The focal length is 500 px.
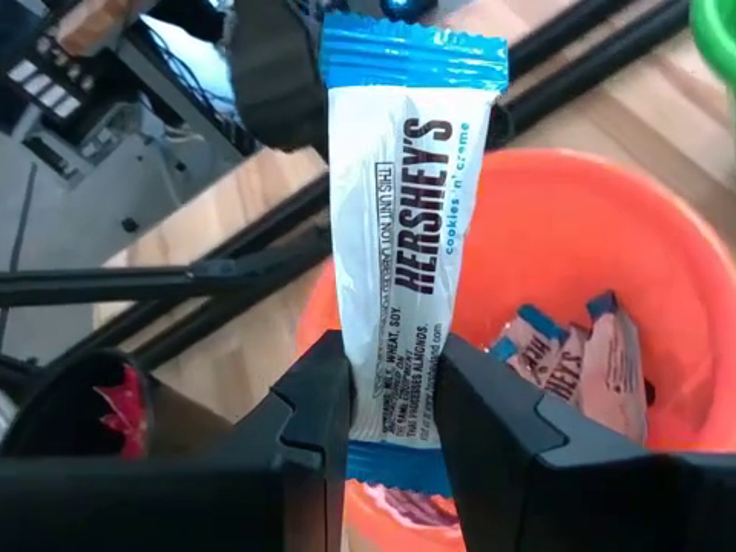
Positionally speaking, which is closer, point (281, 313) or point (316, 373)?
point (316, 373)

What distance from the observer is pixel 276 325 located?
0.422 meters

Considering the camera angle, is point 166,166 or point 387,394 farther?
point 166,166

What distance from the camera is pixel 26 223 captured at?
112.94 inches

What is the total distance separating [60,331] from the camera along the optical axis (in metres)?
2.203

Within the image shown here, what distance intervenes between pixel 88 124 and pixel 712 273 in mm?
1735

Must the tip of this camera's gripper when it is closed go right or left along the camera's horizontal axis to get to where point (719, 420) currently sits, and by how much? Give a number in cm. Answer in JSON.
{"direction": "right", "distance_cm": 9.0}

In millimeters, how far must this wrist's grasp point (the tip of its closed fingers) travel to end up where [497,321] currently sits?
206

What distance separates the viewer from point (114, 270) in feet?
1.248

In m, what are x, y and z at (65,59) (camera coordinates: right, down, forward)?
(-0.822, -0.589, 1.322)

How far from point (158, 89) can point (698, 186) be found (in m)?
1.388

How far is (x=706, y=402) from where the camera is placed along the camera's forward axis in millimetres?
149

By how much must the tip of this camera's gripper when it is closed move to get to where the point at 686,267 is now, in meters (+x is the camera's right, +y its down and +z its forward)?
(0.101, -0.021, 0.063)

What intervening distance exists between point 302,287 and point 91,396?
17.9 cm

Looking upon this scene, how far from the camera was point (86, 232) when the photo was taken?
8.047 ft

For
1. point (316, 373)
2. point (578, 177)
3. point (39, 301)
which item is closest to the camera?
point (316, 373)

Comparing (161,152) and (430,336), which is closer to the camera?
(430,336)

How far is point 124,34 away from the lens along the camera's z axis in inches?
48.63

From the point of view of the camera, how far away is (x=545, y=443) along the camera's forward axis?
2.42 inches

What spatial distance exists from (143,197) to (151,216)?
0.187 m

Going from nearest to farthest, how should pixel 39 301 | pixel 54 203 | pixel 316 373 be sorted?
pixel 316 373, pixel 39 301, pixel 54 203

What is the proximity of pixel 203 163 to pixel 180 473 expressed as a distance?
7.618 feet

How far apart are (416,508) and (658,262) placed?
0.133 meters

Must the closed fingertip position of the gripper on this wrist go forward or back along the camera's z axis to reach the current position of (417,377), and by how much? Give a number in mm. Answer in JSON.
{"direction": "back", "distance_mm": 17}

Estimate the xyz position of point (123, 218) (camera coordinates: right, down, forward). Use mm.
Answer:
(-1159, -272, 2329)

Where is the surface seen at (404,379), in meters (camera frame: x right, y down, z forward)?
(0.007, 0.019, 0.092)

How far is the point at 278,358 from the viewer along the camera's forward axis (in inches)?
15.94
